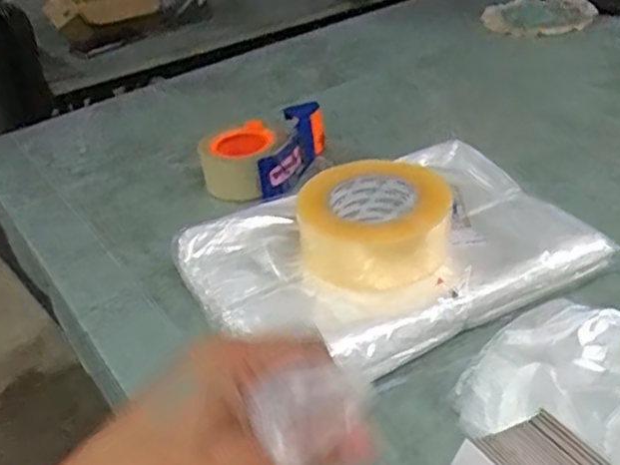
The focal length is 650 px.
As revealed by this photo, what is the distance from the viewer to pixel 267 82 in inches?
44.03

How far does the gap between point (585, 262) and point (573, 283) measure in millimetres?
21

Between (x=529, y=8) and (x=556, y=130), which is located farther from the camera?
(x=529, y=8)

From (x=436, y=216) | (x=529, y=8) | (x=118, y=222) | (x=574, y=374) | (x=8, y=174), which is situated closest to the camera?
(x=574, y=374)

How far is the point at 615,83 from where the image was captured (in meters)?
0.961

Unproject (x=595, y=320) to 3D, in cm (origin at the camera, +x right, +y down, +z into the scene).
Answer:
(19.1, 5.9, 44.2)

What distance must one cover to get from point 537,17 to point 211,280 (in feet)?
2.981

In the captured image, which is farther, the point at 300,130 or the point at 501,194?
the point at 300,130

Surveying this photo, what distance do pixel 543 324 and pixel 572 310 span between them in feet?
0.072

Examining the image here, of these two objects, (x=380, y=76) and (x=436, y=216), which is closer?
(x=436, y=216)

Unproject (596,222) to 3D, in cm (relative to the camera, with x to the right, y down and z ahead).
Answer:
(28.5, -1.0, 65.8)

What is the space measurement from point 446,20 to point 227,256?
796mm

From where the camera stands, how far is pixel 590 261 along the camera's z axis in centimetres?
56.9

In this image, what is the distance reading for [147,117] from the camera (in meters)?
1.033

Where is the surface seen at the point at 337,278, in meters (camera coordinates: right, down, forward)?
(0.024, 0.039, 0.556)

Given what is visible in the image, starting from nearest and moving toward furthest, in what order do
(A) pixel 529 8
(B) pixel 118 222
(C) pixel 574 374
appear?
1. (C) pixel 574 374
2. (B) pixel 118 222
3. (A) pixel 529 8

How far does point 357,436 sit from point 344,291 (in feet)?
1.034

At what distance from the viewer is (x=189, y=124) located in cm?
104.3

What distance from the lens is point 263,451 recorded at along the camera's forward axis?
0.757 ft

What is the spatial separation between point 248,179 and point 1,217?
42.8 cm

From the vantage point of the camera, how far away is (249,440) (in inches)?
9.11

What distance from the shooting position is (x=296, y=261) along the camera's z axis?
1.952ft

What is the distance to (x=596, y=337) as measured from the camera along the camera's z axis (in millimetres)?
436
